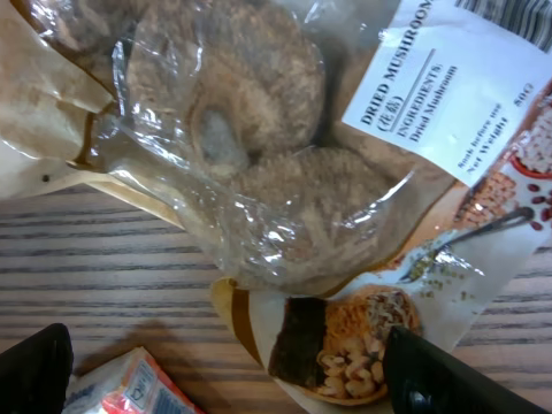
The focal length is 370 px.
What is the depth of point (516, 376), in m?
0.15
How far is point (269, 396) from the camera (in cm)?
17.0
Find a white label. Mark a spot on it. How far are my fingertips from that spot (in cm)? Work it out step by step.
Where the fingertips would meet: at (226, 343), depth ~ 9.5 cm
White label: at (473, 53), depth ~ 8.2 cm
Ahead = object depth - fingertip depth = 8.2 - 9.5 = -1.3 cm
Right of the fingertips ~ 5.5 cm
Down from the fingertips ~ -6.9 cm
Straight-line distance = sqrt(ahead**2 + right**2 + down**2) = sqrt((-1.3)**2 + 5.5**2 + (-6.9)**2) = 8.9 cm
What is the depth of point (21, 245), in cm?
15.1
